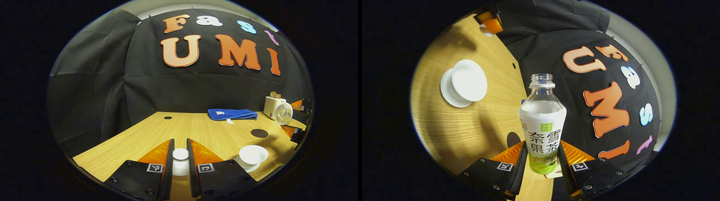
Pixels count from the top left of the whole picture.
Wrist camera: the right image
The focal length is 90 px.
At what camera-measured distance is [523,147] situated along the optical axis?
114 millimetres

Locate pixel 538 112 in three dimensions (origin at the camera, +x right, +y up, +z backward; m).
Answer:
(-0.003, -0.010, -0.082)

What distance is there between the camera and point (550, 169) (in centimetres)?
11.7

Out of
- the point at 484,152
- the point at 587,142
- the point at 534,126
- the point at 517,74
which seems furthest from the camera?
the point at 517,74

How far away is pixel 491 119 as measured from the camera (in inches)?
8.26

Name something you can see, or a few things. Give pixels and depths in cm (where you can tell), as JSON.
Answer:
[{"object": "water bottle", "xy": [542, 125]}, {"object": "teacup", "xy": [468, 79]}, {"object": "coaster", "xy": [513, 139], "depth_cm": 26.1}]

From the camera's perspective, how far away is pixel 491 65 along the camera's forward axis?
0.302 m

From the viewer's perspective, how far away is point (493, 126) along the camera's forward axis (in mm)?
201

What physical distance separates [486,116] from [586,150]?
1.977 ft

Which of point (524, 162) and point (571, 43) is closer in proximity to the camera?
point (524, 162)

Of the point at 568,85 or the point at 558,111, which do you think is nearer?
the point at 558,111

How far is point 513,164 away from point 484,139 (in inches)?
4.83

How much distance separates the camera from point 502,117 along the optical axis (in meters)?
0.268

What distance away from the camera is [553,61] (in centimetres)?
58.6

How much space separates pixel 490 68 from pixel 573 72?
19.70 inches

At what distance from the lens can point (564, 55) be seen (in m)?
0.578

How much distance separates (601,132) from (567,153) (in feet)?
1.705

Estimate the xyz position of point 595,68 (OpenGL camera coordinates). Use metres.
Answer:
(0.381, 0.276, -0.523)
